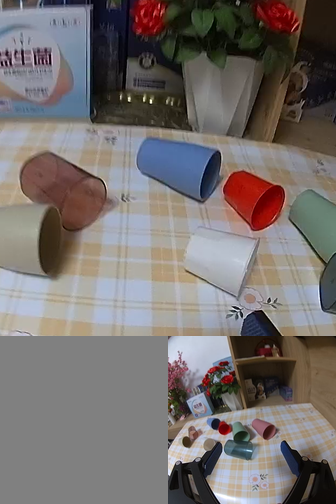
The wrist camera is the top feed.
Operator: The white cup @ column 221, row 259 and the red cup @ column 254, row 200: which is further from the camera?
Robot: Given the white cup @ column 221, row 259 and the red cup @ column 254, row 200, the farther one from the lens is the red cup.
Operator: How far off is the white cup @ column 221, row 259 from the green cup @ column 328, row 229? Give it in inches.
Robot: The actual distance between the green cup @ column 328, row 229 and the white cup @ column 221, row 259 is close to 6.4in.
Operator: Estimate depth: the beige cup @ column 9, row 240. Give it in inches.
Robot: The z-distance from the camera to the beige cup @ column 9, row 240 is 10.7in.
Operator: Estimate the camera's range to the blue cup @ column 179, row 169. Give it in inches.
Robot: The range from the camera to the blue cup @ column 179, row 169 is 17.0in.
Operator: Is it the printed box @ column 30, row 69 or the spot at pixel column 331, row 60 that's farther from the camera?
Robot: Between the printed box @ column 30, row 69 and the spot at pixel column 331, row 60, the one lying at greater depth is the spot at pixel column 331, row 60.
